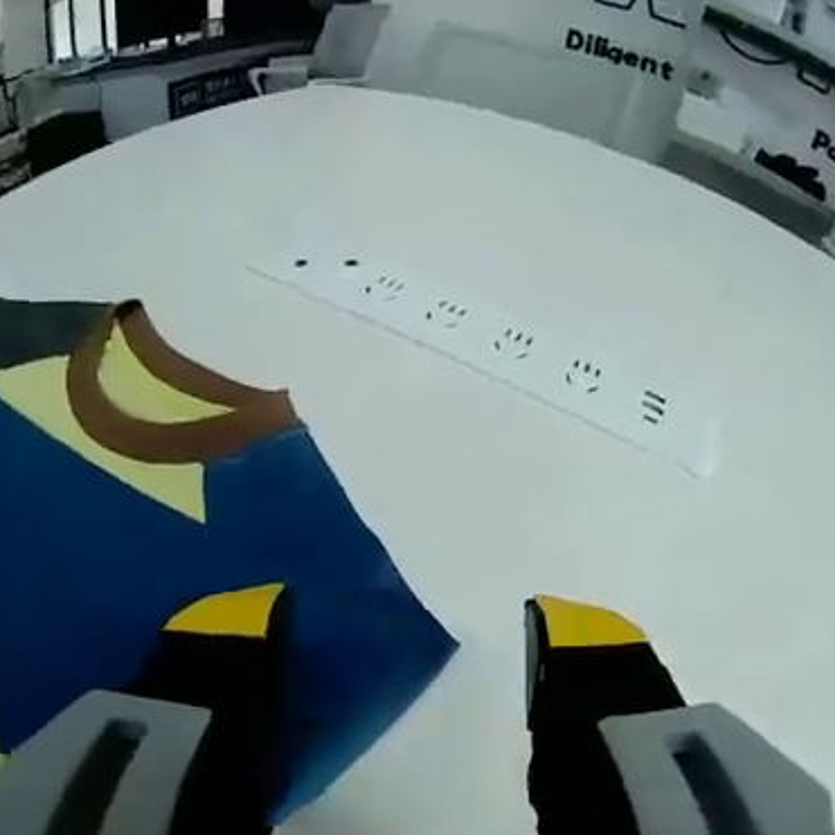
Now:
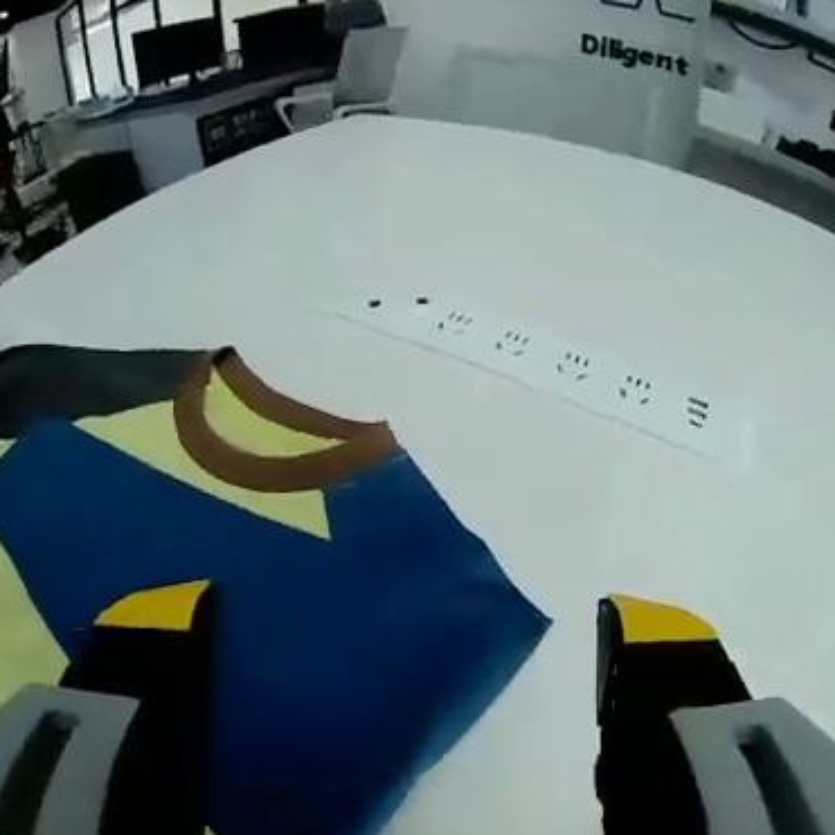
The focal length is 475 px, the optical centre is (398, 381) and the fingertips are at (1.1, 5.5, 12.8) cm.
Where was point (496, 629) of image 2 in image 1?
[391, 642]
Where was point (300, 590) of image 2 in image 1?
[168, 578]
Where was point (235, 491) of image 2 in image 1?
[114, 460]
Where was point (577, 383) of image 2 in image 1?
[516, 363]
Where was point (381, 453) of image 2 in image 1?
[275, 425]
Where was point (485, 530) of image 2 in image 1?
[387, 523]
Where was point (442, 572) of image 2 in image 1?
[330, 570]
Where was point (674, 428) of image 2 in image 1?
[623, 422]
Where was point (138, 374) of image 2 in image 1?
[42, 327]
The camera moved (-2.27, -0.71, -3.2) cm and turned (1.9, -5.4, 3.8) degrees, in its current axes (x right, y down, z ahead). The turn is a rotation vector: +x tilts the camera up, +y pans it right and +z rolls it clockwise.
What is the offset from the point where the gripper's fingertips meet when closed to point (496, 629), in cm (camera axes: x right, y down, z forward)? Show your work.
In image 1: (391, 642)
Lens distortion: too large to triangulate
Depth ≈ 16.6 cm
Right of the camera ≈ 3.8 cm
Down from the camera ≈ 9.7 cm
From the fingertips = (right, down, depth) - fingertips = (3.8, 9.7, 16.6) - (1.1, 5.5, 12.8) = (2.7, 4.2, 3.8) cm
Between the fingers? no
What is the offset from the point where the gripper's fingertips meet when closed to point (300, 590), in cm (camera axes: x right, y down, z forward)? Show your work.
In image 1: (168, 578)
Lens distortion: too large to triangulate
Depth ≈ 18.2 cm
Right of the camera ≈ -4.1 cm
Down from the camera ≈ 8.7 cm
From the fingertips = (right, down, depth) - fingertips = (-4.1, 8.7, 18.2) - (1.1, 5.5, 12.8) = (-5.2, 3.2, 5.4) cm
Between the fingers? no
